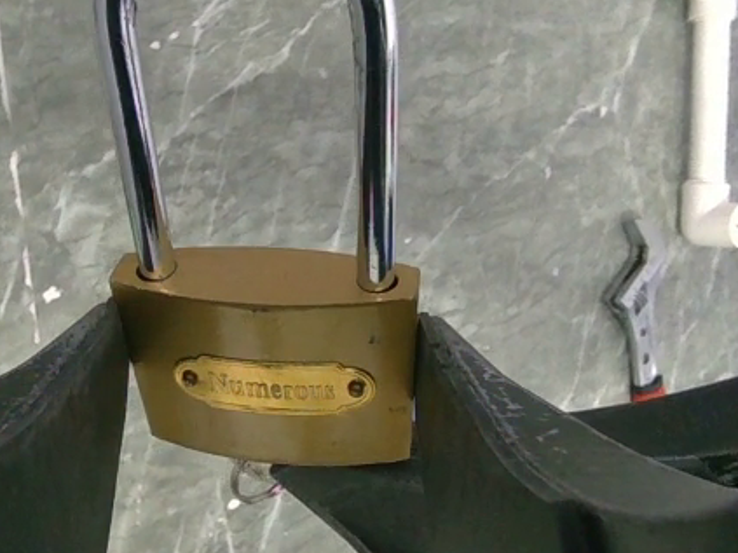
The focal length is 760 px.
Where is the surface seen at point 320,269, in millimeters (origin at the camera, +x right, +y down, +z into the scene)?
(-9, -1, 138)

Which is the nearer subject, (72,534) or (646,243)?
(72,534)

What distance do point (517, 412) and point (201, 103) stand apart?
0.29m

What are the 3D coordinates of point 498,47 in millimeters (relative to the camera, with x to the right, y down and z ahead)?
(80, -144, 473)

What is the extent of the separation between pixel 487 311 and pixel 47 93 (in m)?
0.29

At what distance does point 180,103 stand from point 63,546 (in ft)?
0.91

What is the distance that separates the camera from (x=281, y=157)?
0.38m

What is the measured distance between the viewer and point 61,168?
0.31 meters

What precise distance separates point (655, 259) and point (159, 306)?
19.97 inches

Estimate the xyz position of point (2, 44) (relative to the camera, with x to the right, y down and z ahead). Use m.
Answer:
(-0.151, -0.096, 0.295)

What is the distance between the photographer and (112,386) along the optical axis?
0.402ft

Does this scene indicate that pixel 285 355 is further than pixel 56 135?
No

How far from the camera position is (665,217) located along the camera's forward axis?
1.970ft

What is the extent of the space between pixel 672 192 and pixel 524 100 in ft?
0.60

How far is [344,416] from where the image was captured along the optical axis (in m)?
0.14

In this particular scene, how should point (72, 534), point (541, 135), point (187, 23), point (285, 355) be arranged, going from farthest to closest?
1. point (541, 135)
2. point (187, 23)
3. point (285, 355)
4. point (72, 534)

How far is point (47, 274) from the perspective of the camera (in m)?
0.31

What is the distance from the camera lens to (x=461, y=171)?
461 mm

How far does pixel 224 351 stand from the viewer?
0.445 ft

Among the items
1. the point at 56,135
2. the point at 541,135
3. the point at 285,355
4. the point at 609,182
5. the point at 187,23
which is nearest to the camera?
the point at 285,355

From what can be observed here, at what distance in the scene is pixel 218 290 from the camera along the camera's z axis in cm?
13.2

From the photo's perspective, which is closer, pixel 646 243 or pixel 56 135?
pixel 56 135
